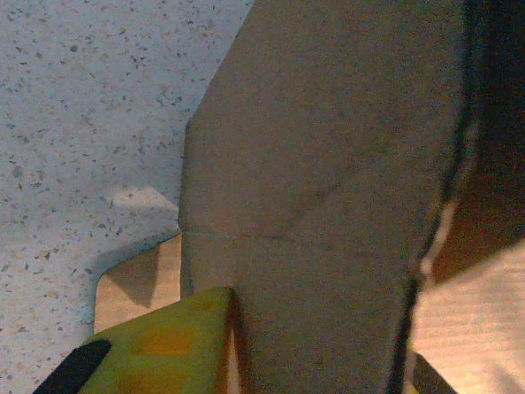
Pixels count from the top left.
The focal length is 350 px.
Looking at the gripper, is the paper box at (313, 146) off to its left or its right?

right

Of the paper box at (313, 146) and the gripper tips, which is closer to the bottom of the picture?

the gripper tips

